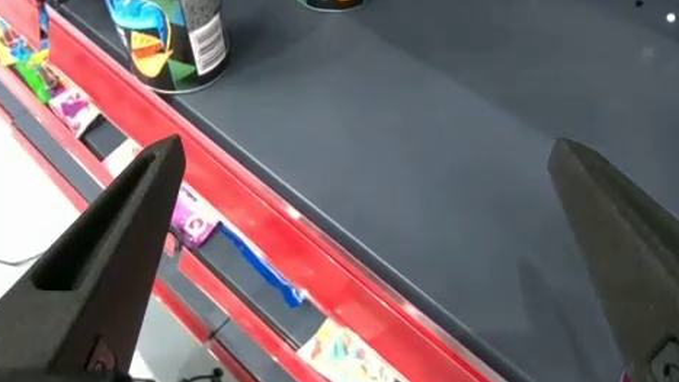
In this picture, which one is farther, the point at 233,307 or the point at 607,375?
the point at 233,307

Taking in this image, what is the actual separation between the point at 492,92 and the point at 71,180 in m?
1.15

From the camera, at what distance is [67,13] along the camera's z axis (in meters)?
0.35

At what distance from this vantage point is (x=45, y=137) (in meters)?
1.23

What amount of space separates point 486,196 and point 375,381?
0.40 m

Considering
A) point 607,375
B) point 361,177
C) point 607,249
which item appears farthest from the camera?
point 361,177

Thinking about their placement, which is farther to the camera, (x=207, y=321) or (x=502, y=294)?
(x=207, y=321)

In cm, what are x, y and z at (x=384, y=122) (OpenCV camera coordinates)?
(2.7, -4.2, 29.7)

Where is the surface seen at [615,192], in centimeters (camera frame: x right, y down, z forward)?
(5.6, 0.0, 10.0)

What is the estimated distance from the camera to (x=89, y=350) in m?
0.08

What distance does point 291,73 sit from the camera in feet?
1.04

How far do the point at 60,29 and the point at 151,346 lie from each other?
900 mm

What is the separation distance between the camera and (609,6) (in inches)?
14.72

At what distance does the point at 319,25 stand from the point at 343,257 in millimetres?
183

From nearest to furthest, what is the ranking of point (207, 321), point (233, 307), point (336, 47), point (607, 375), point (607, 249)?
point (607, 249), point (607, 375), point (336, 47), point (233, 307), point (207, 321)

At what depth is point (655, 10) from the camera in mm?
356

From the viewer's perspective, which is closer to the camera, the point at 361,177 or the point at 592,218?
the point at 592,218

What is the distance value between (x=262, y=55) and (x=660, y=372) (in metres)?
0.29

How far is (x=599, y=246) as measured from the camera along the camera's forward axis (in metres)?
0.10

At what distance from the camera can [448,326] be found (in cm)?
23.3

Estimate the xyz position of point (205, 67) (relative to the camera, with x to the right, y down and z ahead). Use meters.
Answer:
(-0.084, -0.077, 0.295)

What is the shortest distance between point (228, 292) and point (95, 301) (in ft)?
2.02

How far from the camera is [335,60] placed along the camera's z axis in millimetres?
325
